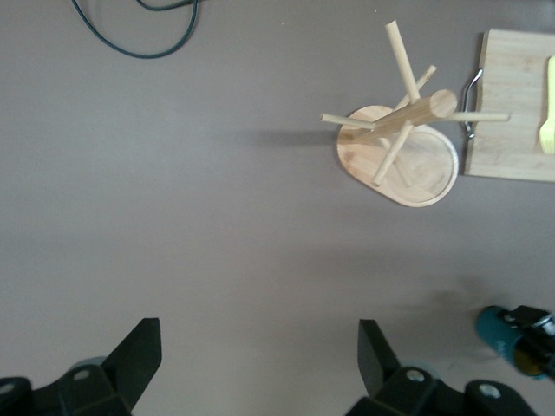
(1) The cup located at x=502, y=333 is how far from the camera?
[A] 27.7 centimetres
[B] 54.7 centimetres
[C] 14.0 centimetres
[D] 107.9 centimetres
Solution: B
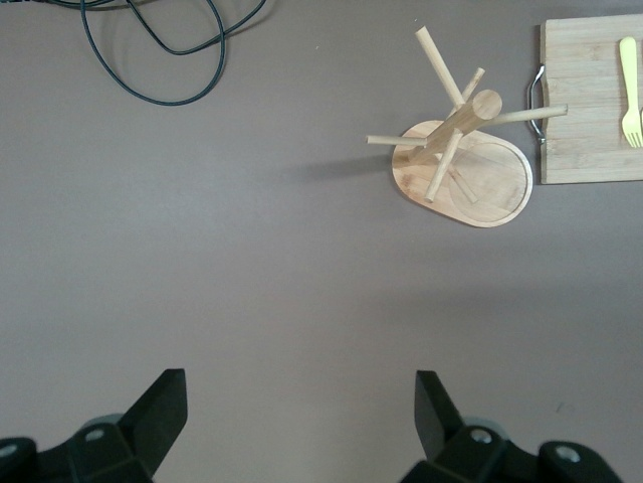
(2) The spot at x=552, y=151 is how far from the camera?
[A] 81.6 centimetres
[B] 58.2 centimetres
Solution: B
